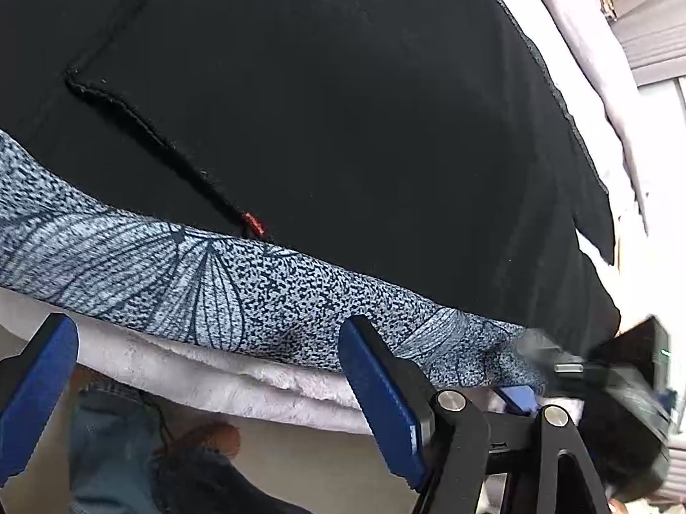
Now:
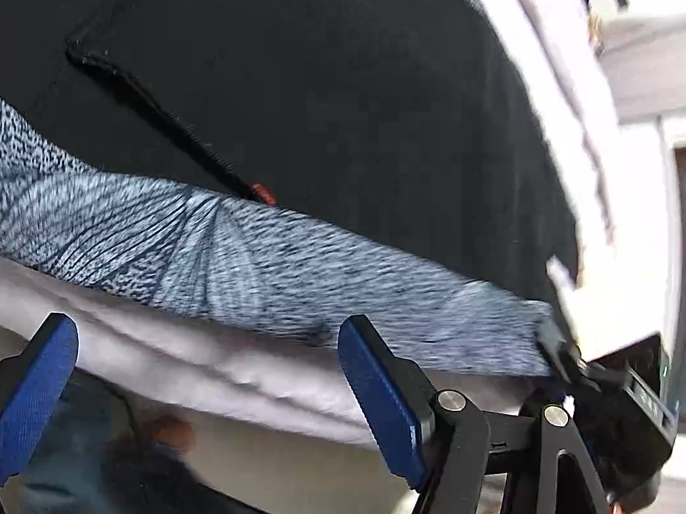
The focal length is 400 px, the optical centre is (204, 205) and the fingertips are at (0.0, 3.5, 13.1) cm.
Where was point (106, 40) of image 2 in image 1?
[104, 68]
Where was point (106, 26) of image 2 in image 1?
[104, 51]
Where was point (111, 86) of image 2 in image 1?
[110, 113]
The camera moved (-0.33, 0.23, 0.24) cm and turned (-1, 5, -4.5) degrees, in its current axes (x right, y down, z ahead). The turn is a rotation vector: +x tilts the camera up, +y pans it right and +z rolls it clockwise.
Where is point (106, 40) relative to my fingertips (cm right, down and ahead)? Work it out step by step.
Same point in image 1: (104, 68)
Lens distortion: too large to triangulate
Estimated depth ≈ 11.9 cm
Right of the camera ≈ -3.2 cm
Down from the camera ≈ -5.3 cm
Offset = (right, down, depth) - fingertips = (-3.2, -5.3, 11.9) - (0.0, 3.5, 13.1) = (-3.2, -8.8, -1.2) cm
Is that point where the fingertips would close? no
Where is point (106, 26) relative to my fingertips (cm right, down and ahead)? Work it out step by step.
Same point in image 1: (104, 51)
Lens distortion: too large to triangulate
Estimated depth ≈ 12.0 cm
Right of the camera ≈ -3.3 cm
Down from the camera ≈ -5.9 cm
Offset = (right, down, depth) - fingertips = (-3.3, -5.9, 12.0) - (0.0, 3.5, 13.1) = (-3.3, -9.4, -1.1) cm
Is that point where the fingertips would close? no
